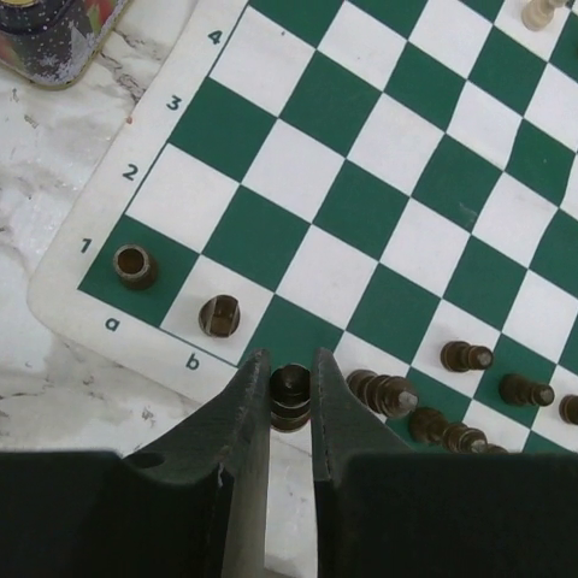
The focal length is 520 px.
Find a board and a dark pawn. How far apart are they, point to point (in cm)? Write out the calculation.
Board: at (378, 169), depth ≈ 25.4 cm
Dark pawn: at (524, 391), depth ≈ 24.9 cm
Offset in the image plane ≈ 12.8 cm
Depth offset = 25.4 - 24.9 = 0.5 cm
Total distance = sqrt(offset in the image plane^2 + depth offset^2) = sqrt(12.8^2 + 0.5^2) = 12.8 cm
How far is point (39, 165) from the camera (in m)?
0.22
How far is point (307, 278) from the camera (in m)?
0.24
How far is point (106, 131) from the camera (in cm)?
22.5
